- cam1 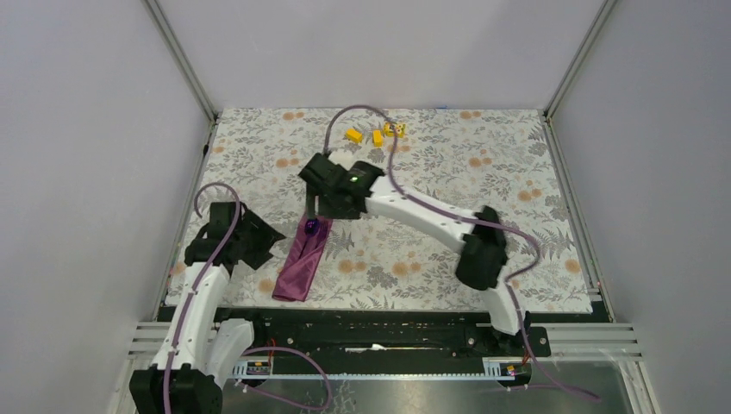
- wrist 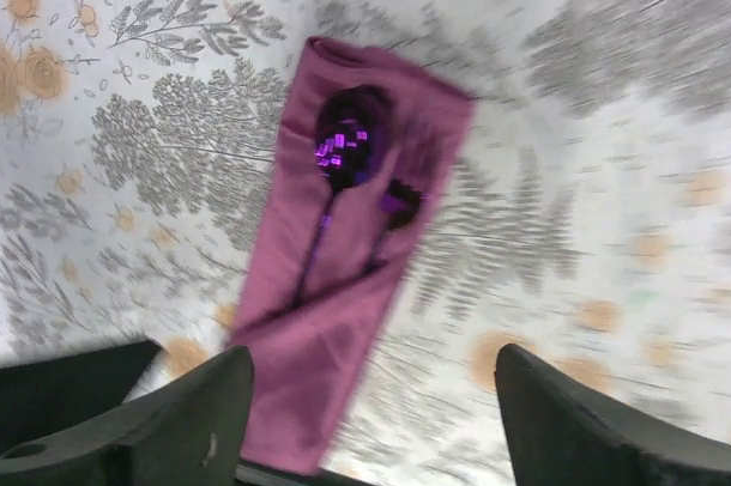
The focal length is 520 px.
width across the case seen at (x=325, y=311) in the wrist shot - 9 centimetres
